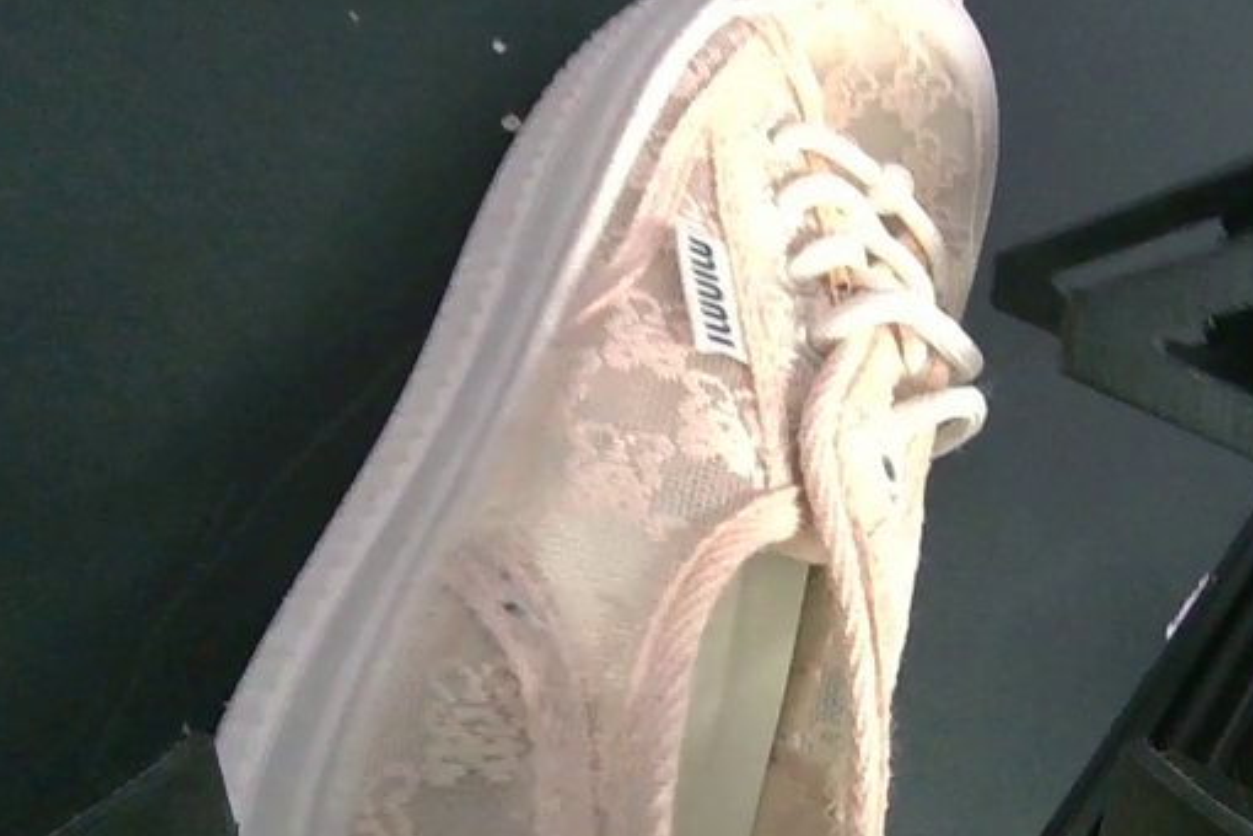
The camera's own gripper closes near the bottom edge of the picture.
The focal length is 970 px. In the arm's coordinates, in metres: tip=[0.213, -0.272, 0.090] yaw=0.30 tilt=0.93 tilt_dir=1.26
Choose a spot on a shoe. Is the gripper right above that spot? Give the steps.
Shoe: at (551, 743)
Spot straight below the gripper: (535, 790)
Error right in the image ≈ 0.002 m
Error up in the image ≈ 0.006 m
Image right, in the arm's axes = (cos(yaw), sin(yaw)) = (cos(0.30), sin(0.30)) = (0.955, 0.296)
Image up, in the arm's axes = (-sin(yaw), cos(yaw)) = (-0.296, 0.955)
Move = error right × image right + error up × image up = 0.002 × (0.955, 0.296) + 0.006 × (-0.296, 0.955) = (0.000, 0.006) m
New position = tip + move = (0.213, -0.272) + (0.000, 0.006) = (0.213, -0.266) m
Distance to move = √(0.000² + 0.006²) = 0.006 m
Lined up (within 0.02 m)? 0.006 < 0.02, so yes
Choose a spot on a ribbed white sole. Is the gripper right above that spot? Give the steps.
Ribbed white sole: at (305, 701)
Spot straight below the gripper: (535, 790)
Error right in the image ≈ -0.022 m
Error up in the image ≈ 0.010 m
Image right, in the arm's axes = (cos(yaw), sin(yaw)) = (cos(0.30), sin(0.30)) = (0.955, 0.296)
Image up, in the arm's axes = (-sin(yaw), cos(yaw)) = (-0.296, 0.955)
Move = error right × image right + error up × image up = -0.022 × (0.955, 0.296) + 0.010 × (-0.296, 0.955) = (-0.024, 0.003) m
New position = tip + move = (0.213, -0.272) + (-0.024, 0.003) = (0.189, -0.269) m
Distance to move = √((-0.024)² + 0.003²) = 0.024 m
Lined up (within 0.02 m)? 0.024 ≥ 0.02, so no
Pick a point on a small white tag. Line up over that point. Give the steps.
Small white tag: at (703, 264)
Spot straight below the gripper: (535, 790)
Error right in the image ≈ 0.026 m
Error up in the image ≈ 0.079 m
Image right, in the arm's axes = (cos(yaw), sin(yaw)) = (cos(0.30), sin(0.30)) = (0.955, 0.296)
Image up, in the arm's axes = (-sin(yaw), cos(yaw)) = (-0.296, 0.955)
Move = error right × image right + error up × image up = 0.026 × (0.955, 0.296) + 0.079 × (-0.296, 0.955) = (0.001, 0.083) m
New position = tip + move = (0.213, -0.272) + (0.001, 0.083) = (0.214, -0.189) m
Distance to move = √(0.001² + 0.083²) = 0.083 m
Already lined up (within 0.02 m)? 0.083 ≥ 0.02, so no
